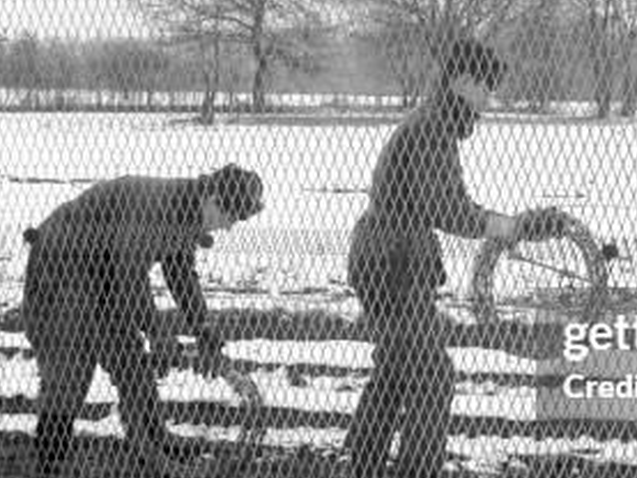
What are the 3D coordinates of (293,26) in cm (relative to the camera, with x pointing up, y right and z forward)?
(76, -9, 410)

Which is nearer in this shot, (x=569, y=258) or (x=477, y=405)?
(x=569, y=258)

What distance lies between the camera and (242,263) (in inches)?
308

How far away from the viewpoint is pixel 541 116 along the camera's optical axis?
3934mm

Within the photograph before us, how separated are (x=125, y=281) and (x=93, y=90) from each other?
2.68 ft

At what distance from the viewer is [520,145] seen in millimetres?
4014

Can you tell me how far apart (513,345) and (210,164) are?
2388mm

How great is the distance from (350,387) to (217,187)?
2086 mm

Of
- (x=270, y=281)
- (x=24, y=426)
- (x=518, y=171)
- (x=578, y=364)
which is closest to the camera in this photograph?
(x=518, y=171)

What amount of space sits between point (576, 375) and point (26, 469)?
7.96 feet

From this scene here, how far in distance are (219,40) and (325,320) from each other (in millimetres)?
3505

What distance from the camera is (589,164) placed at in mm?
3891

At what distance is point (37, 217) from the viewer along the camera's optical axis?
5.55 m

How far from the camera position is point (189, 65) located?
165 inches

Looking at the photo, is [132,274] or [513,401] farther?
[513,401]

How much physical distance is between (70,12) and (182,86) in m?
0.47

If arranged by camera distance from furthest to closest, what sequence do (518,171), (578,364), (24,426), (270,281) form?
(270,281), (24,426), (578,364), (518,171)

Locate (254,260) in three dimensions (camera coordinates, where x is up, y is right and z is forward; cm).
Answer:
(-14, -42, 763)

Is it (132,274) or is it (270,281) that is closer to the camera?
(132,274)

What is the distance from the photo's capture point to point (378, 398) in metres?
4.65

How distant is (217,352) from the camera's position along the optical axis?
4857 mm

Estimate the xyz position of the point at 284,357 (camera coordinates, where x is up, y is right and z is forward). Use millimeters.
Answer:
(-678, -194, 6621)

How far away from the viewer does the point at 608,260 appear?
427 centimetres
